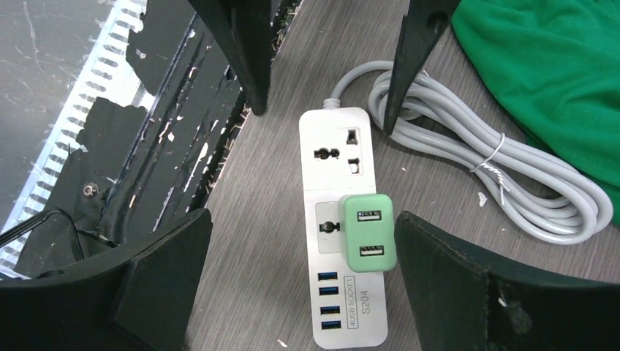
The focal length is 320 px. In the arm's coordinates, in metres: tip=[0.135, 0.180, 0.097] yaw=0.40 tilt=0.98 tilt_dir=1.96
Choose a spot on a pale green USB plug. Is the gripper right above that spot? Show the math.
Pale green USB plug: at (365, 210)
Spot straight below the gripper: (298, 215)
Error right in the picture ≈ 0.034 m
Error up in the picture ≈ 0.004 m
Picture right, in the arm's axes = (cos(yaw), sin(yaw)) = (cos(0.40), sin(0.40)) = (0.921, 0.389)
Picture up, in the arm's axes = (-sin(yaw), cos(yaw)) = (-0.389, 0.921)
Move = error right · picture right + error up · picture up = 0.034 · (0.921, 0.389) + 0.004 · (-0.389, 0.921) = (0.030, 0.017) m
New position = tip + move = (0.135, 0.180) + (0.030, 0.017) = (0.165, 0.197) m
Distance to move = √(0.030² + 0.017²) = 0.034 m
Lined up (within 0.02 m)? 0.034 ≥ 0.02, so no
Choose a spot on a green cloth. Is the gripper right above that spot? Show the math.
Green cloth: at (541, 45)
Spot straight below the gripper: (298, 215)
Error right in the picture ≈ 0.169 m
Error up in the picture ≈ 0.118 m
Picture right, in the arm's axes = (cos(yaw), sin(yaw)) = (cos(0.40), sin(0.40)) = (0.921, 0.389)
Picture up, in the arm's axes = (-sin(yaw), cos(yaw)) = (-0.389, 0.921)
Move = error right · picture right + error up · picture up = 0.169 · (0.921, 0.389) + 0.118 · (-0.389, 0.921) = (0.110, 0.174) m
New position = tip + move = (0.135, 0.180) + (0.110, 0.174) = (0.245, 0.354) m
Distance to move = √(0.110² + 0.174²) = 0.206 m
Lined up (within 0.02 m)? 0.206 ≥ 0.02, so no
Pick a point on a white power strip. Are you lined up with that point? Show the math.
White power strip: at (347, 292)
Spot straight below the gripper: (298, 215)
Error right in the picture ≈ 0.032 m
Error up in the picture ≈ -0.049 m
Picture right, in the arm's axes = (cos(yaw), sin(yaw)) = (cos(0.40), sin(0.40)) = (0.921, 0.389)
Picture up, in the arm's axes = (-sin(yaw), cos(yaw)) = (-0.389, 0.921)
Move = error right · picture right + error up · picture up = 0.032 · (0.921, 0.389) + (-0.049) · (-0.389, 0.921) = (0.049, -0.033) m
New position = tip + move = (0.135, 0.180) + (0.049, -0.033) = (0.184, 0.147) m
Distance to move = √(0.049² + (-0.033)²) = 0.059 m
Lined up (within 0.02 m)? 0.059 ≥ 0.02, so no
